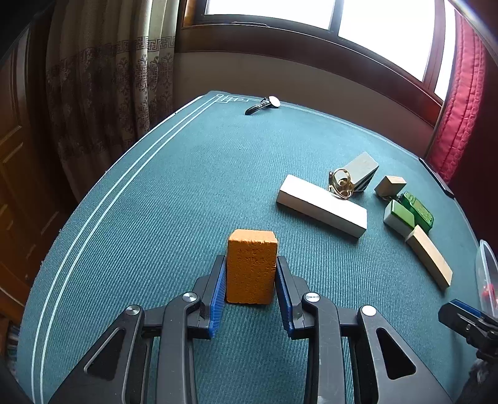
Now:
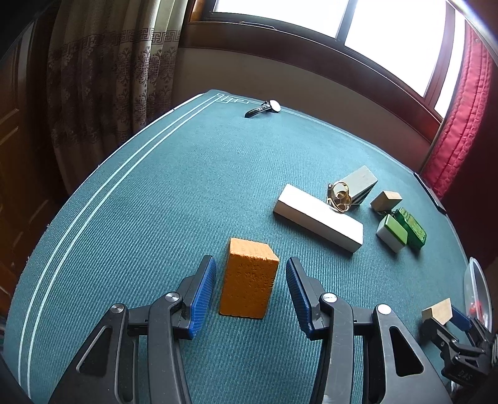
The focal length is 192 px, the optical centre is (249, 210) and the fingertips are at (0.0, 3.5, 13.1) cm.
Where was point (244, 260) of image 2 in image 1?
[243, 245]
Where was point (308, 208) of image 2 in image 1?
[310, 196]
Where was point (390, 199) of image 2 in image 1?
[394, 183]
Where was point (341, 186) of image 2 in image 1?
[342, 174]
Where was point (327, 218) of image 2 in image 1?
[330, 205]
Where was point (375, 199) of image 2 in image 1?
[378, 185]
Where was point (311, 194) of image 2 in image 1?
[314, 183]
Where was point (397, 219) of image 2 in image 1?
[402, 203]
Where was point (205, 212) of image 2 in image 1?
[209, 206]
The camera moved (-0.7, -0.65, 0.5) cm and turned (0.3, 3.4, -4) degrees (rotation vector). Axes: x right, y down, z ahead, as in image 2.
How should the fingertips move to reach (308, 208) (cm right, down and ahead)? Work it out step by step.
In image 1: (310, 196)
Lens distortion: small
With the camera's turn undone = (310, 196) rotated by (-0.3, -3.4, 4) degrees = (298, 201)
Parallax in x = 298 - 308 = -10 px
Pixels from centre = 298 - 249 = 49 px
Depth = (focal length * move right - pixels from centre * move ahead) / parallax = (192 * (-0.7) - 49 * 0.5) / (-10) = (-134.4 - 24.5) / (-10) = -158.9 / (-10) = 15.9 cm
Right of the camera ≈ 5.0 cm
Down from the camera ≈ -0.1 cm
From the fingertips = (right, down, depth) - fingertips = (5.0, -0.1, 15.9) - (0.0, 3.5, 13.1) = (5.0, -3.6, 2.8) cm
Between the fingers? no
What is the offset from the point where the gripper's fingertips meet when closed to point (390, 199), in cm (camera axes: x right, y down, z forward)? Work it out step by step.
In image 1: (394, 183)
Lens distortion: too large to triangulate
Depth ≈ 19.7 cm
Right of the camera ≈ 18.1 cm
Down from the camera ≈ -1.4 cm
From the fingertips = (right, down, depth) - fingertips = (18.1, -1.4, 19.7) - (0.0, 3.5, 13.1) = (18.1, -4.9, 6.6) cm
Between the fingers? no
